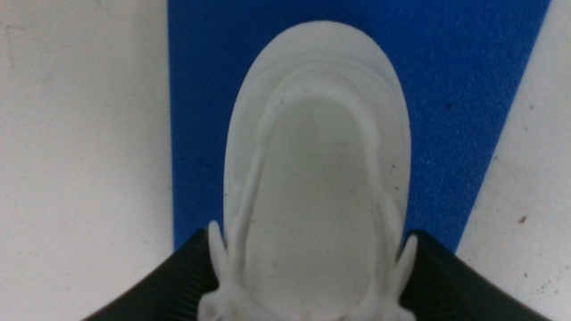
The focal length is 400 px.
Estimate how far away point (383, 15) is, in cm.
11.7
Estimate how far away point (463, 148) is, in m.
0.127
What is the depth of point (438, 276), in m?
0.093
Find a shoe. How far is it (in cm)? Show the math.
Location: (308, 263)
Edges: (225, 171), (409, 171)
Size in the image = 409 − 225 = 184 px
Physical size ≈ 6.2 cm
Distance = focal length × physical size ÷ size in the image = 400 × 6.2 ÷ 184 = 13.5 cm
